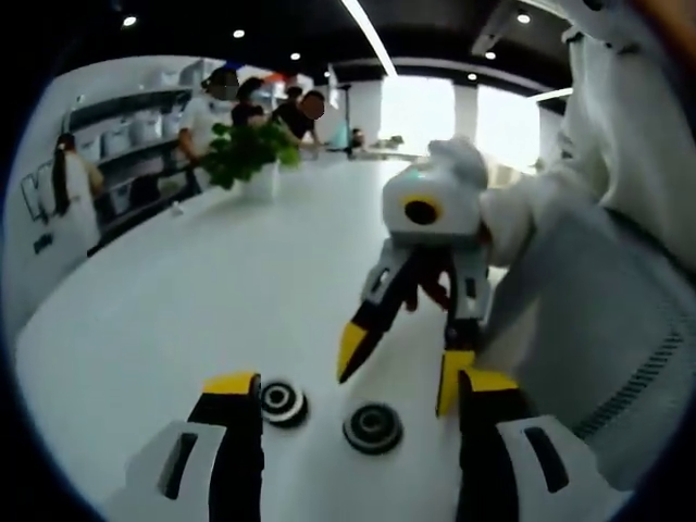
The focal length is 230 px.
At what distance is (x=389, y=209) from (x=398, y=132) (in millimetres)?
5068

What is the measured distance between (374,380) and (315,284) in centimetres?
16.8

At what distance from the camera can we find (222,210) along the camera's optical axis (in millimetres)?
678

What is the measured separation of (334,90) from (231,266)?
1.899 m

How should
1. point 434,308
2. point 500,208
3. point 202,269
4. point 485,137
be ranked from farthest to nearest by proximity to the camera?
point 485,137 → point 202,269 → point 434,308 → point 500,208

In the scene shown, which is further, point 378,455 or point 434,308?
point 434,308

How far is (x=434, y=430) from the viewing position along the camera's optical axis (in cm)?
14.5

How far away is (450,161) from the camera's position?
0.141 meters

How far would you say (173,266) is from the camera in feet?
1.213

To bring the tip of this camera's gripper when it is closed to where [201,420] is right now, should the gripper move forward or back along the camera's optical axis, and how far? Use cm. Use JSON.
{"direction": "back", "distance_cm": 6.0}

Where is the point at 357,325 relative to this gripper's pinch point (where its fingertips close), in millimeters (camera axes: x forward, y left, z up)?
(63, 2, 11)

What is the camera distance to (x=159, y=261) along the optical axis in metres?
0.393

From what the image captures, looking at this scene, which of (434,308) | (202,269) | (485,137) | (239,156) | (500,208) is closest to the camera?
(500,208)

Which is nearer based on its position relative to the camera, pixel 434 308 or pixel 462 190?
pixel 462 190

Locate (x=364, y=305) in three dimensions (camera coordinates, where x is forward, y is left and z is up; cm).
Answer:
(18.6, -0.8, -3.2)

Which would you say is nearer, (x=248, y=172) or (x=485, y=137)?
(x=248, y=172)

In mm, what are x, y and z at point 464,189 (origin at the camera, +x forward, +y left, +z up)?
(140, -76, 52)

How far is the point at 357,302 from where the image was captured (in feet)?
0.946

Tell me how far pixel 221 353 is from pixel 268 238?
0.297 metres

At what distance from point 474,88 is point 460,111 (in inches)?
27.70

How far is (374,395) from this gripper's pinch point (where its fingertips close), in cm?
8.6

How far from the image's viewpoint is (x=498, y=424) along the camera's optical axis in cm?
5.4

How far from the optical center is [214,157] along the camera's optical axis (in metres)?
0.595

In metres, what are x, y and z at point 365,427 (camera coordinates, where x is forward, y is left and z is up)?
(0.136, -0.008, -0.117)

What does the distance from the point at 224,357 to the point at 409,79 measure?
5491mm

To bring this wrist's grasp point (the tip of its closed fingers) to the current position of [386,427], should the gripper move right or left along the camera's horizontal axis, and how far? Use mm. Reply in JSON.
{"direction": "right", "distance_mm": 19}

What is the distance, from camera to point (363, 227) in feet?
1.626
